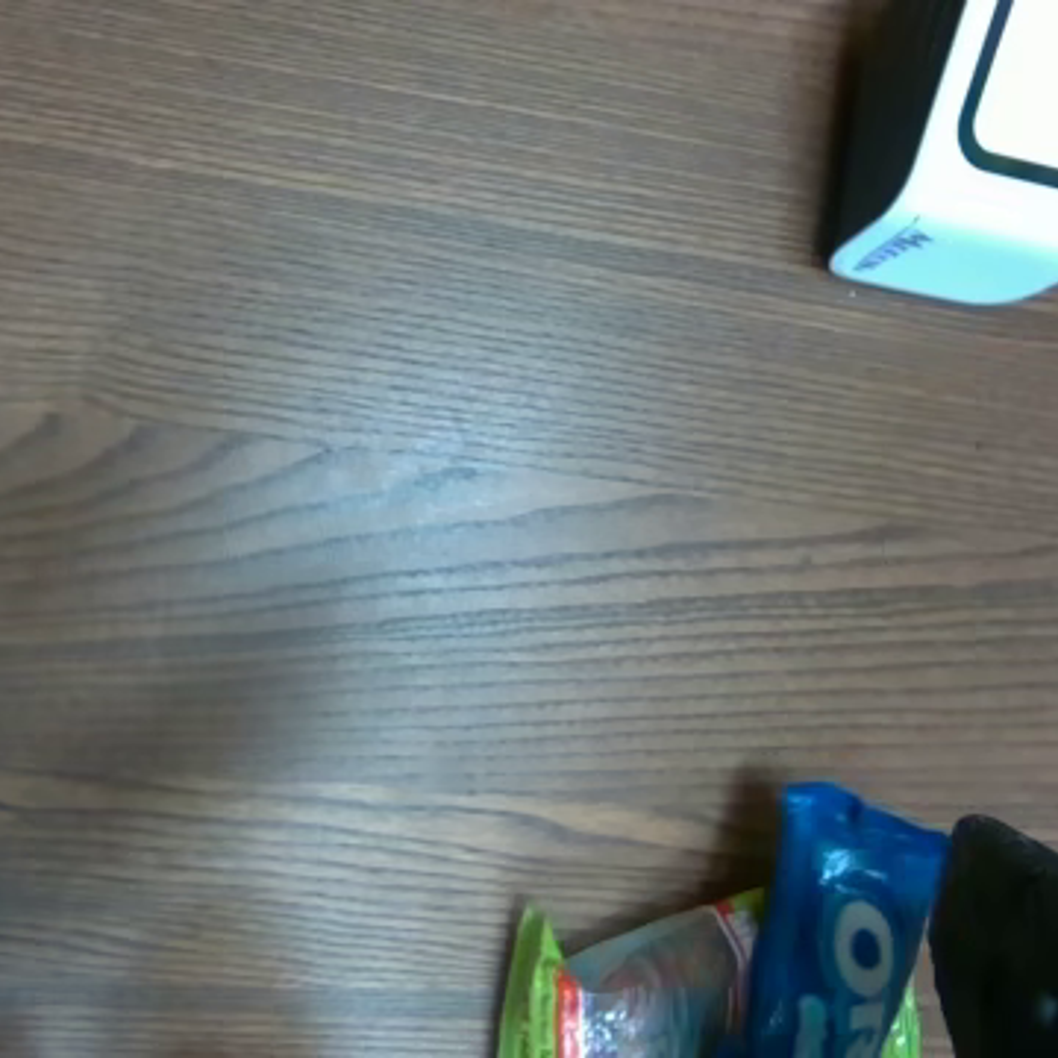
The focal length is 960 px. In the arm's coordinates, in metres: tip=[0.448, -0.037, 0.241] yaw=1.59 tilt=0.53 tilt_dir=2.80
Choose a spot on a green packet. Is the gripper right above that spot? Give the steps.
Green packet: pixel (636, 1000)
Going straight down, the gripper lands at: (272, 650)
Error right in the image ≈ 0.133 m
Error up in the image ≈ -0.128 m
Image right, in the arm's axes = (cos(yaw), sin(yaw)) = (cos(1.59), sin(1.59)) = (-0.019, 1.000)
Image up, in the arm's axes = (-sin(yaw), cos(yaw)) = (-1.000, -0.019)
Move = error right × image right + error up × image up = 0.133 × (-0.019, 1.000) + (-0.128) × (-1.000, -0.019) = (0.125, 0.135) m
Goal = tip + move = (0.448, -0.037) + (0.125, 0.135) = (0.573, 0.098) m
Distance to move = √(0.125² + 0.135²) = 0.184 m
Lined up (within 0.02 m)? 0.184 ≥ 0.02, so no
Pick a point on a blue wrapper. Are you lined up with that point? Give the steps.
Blue wrapper: pixel (859, 862)
Going straight down, the gripper lands at: (272, 650)
Error right in the image ≈ 0.188 m
Error up in the image ≈ -0.066 m
Image right, in the arm's axes = (cos(yaw), sin(yaw)) = (cos(1.59), sin(1.59)) = (-0.019, 1.000)
Image up, in the arm's axes = (-sin(yaw), cos(yaw)) = (-1.000, -0.019)
Move = error right × image right + error up × image up = 0.188 × (-0.019, 1.000) + (-0.066) × (-1.000, -0.019) = (0.062, 0.189) m
Goal = tip + move = (0.448, -0.037) + (0.062, 0.189) = (0.510, 0.152) m
Distance to move = √(0.062² + 0.189²) = 0.199 m
Lined up (within 0.02 m)? 0.199 ≥ 0.02, so no
